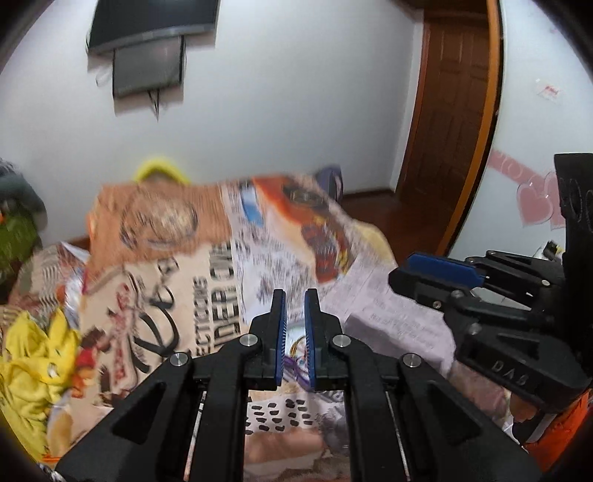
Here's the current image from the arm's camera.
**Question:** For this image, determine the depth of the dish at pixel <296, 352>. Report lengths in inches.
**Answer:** 10.5 inches

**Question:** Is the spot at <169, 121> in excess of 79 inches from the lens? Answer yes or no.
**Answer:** no

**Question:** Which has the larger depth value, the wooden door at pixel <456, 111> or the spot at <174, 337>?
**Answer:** the wooden door at pixel <456, 111>

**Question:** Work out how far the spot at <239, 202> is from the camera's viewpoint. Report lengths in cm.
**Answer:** 72.8 centimetres

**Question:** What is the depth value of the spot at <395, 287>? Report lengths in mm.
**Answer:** 134 millimetres

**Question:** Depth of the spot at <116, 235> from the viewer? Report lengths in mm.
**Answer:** 437 millimetres

